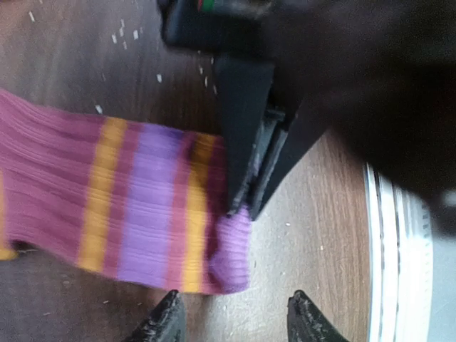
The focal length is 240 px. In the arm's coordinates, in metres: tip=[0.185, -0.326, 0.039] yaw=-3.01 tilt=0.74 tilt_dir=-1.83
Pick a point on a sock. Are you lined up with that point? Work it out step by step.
Sock: at (119, 196)
Spot straight below the gripper: (219, 289)
Error right in the picture ≈ -0.054 m
Error up in the picture ≈ 0.047 m
Picture right, in the arm's axes = (cos(yaw), sin(yaw)) = (cos(-3.01), sin(-3.01)) = (-0.991, -0.131)
Picture up, in the arm's axes = (-sin(yaw), cos(yaw)) = (0.131, -0.991)
Move = error right × picture right + error up × picture up = -0.054 × (-0.991, -0.131) + 0.047 × (0.131, -0.991) = (0.060, -0.040) m
New position = tip + move = (0.185, -0.326) + (0.060, -0.040) = (0.245, -0.366) m
Distance to move = √(0.060² + (-0.040)²) = 0.072 m
Lined up (within 0.02 m)? 0.072 ≥ 0.02, so no
